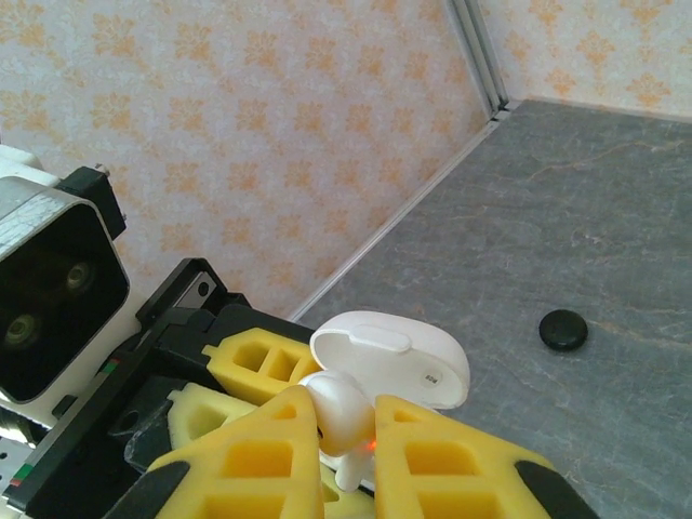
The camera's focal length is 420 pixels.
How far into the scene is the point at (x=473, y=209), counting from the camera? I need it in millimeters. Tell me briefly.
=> The point at (x=473, y=209) appears at a camera distance of 677 millimeters.
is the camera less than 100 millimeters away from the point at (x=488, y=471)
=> yep
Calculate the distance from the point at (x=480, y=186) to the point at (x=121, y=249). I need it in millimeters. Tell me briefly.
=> Straight-line distance, the point at (x=480, y=186) to the point at (x=121, y=249): 573 millimeters.
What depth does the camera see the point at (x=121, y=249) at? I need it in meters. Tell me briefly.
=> Measured from the camera, the point at (x=121, y=249) is 0.631 meters away.
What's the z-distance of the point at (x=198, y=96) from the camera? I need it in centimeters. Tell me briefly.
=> From where the picture was taken, the point at (x=198, y=96) is about 59.6 centimeters away.
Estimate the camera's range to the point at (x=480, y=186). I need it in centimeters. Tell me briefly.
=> The point at (x=480, y=186) has a depth from the camera of 69.9 centimeters.
